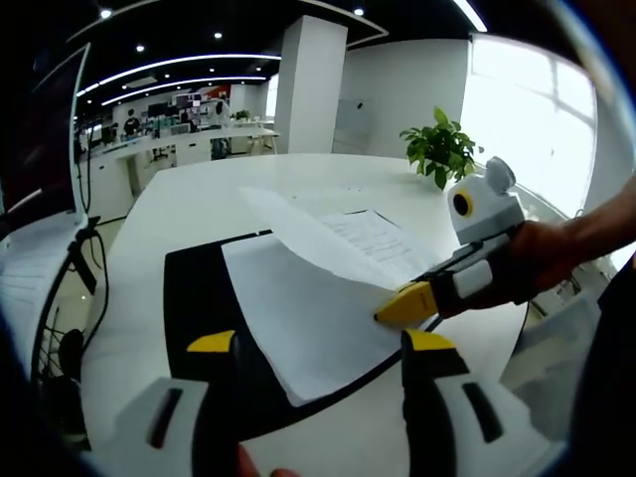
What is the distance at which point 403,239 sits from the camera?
1.376 ft

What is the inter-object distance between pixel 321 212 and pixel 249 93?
7.536 meters

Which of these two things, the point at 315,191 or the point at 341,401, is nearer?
the point at 341,401

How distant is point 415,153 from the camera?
833 millimetres

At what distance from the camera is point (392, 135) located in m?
2.639

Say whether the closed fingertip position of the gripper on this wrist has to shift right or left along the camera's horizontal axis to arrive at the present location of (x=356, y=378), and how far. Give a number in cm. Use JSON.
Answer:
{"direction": "right", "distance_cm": 3.4}

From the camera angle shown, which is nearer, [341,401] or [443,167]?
[341,401]

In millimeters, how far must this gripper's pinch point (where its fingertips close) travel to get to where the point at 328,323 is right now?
131

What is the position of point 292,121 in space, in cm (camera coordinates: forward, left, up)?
(248.3, 37.4, 156.3)

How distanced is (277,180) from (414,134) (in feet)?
2.276

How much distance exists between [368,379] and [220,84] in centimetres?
802.0

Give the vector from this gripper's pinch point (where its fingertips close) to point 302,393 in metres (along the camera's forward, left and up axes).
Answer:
(0.048, 0.021, -0.093)

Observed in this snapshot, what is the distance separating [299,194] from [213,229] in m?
0.272

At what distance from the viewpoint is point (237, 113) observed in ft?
14.885

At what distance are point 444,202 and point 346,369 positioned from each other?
0.752 metres

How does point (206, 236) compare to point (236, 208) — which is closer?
point (206, 236)

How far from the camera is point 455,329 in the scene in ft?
0.782

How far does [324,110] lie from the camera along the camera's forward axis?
8.551ft

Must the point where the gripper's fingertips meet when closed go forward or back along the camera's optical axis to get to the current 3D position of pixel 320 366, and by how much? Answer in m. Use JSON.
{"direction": "forward", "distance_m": 0.076}

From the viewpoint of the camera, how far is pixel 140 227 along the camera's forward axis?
361 mm

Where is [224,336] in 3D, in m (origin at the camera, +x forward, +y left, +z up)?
(0.092, 0.050, -0.051)

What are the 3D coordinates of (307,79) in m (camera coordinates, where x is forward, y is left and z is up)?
(2.206, 0.173, 2.111)

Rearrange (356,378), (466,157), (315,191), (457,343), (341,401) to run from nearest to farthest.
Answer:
(341,401) < (356,378) < (457,343) < (315,191) < (466,157)

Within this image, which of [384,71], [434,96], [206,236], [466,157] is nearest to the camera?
[206,236]

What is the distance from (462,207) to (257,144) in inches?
218.47

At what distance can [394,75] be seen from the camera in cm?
225.0

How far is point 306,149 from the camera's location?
2833 millimetres
